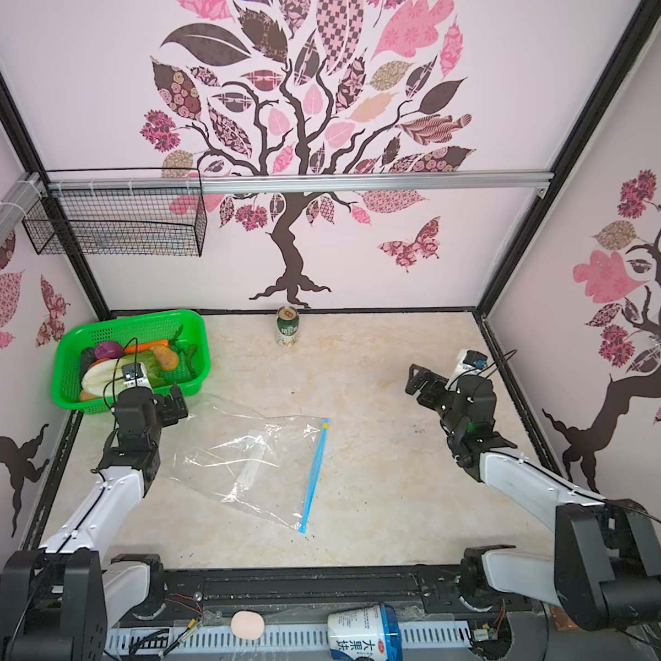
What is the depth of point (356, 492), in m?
0.888
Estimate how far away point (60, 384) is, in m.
0.977
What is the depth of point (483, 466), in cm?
63.1
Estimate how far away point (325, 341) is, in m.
1.168
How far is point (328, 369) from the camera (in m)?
1.106
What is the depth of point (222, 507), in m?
0.872
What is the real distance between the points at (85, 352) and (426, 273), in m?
0.998
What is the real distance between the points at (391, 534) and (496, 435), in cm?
31.0
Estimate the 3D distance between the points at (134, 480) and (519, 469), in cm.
55.5
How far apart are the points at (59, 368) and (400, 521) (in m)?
0.886
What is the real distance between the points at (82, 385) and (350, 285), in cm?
79.3
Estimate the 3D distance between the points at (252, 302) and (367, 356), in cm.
39.1
